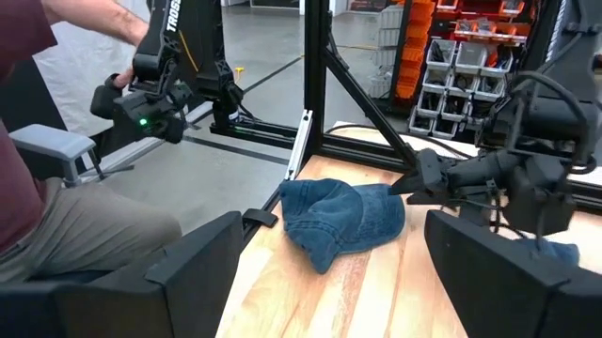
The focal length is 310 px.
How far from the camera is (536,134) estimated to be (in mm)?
354

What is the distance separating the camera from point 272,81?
11.201ft

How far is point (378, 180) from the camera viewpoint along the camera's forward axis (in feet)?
2.023

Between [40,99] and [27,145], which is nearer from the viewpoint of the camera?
[27,145]

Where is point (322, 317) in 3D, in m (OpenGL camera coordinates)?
(0.025, -0.184, -0.380)

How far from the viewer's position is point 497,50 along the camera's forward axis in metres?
1.836

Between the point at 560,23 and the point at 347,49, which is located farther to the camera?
the point at 347,49

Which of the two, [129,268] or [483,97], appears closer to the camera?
[129,268]

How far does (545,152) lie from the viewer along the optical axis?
1.135 ft

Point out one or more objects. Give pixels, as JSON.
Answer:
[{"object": "person", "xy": [38, 188]}]

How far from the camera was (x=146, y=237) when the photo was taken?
701mm

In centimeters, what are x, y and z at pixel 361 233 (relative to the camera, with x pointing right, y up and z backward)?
(9.1, -9.6, -46.8)

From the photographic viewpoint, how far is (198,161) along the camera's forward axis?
214.8cm

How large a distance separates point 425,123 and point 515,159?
199.1 centimetres

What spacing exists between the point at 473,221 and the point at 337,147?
1.145 ft

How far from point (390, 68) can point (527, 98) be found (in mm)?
2381

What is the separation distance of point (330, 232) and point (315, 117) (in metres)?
0.284

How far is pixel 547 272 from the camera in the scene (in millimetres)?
62
